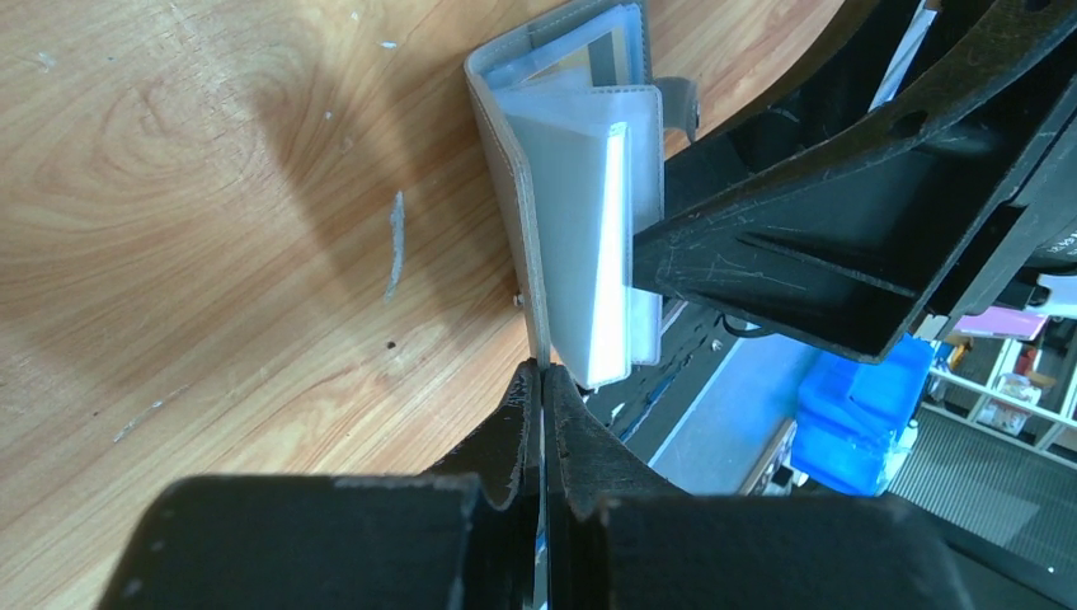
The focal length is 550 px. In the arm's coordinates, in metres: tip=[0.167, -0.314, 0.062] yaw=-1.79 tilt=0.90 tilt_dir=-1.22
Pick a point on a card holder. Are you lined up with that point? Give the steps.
Card holder: at (570, 132)
Spot straight below the gripper: (421, 310)
Gap right in the picture ≈ 0.015 m
Gap up in the picture ≈ 0.061 m
Picture right, in the arm's axes = (cos(yaw), sin(yaw)) = (cos(-1.79), sin(-1.79)) = (-0.217, -0.976)
Picture up, in the arm's axes = (-sin(yaw), cos(yaw)) = (0.976, -0.217)
Move = gap right × picture right + gap up × picture up = 0.015 × (-0.217, -0.976) + 0.061 × (0.976, -0.217) = (0.056, -0.028) m
Target = tip + move = (0.167, -0.314) + (0.056, -0.028) = (0.223, -0.342) m
Length of the move = √(0.056² + (-0.028)²) = 0.063 m
Lined up (within 0.02 m)? 0.063 ≥ 0.02, so no
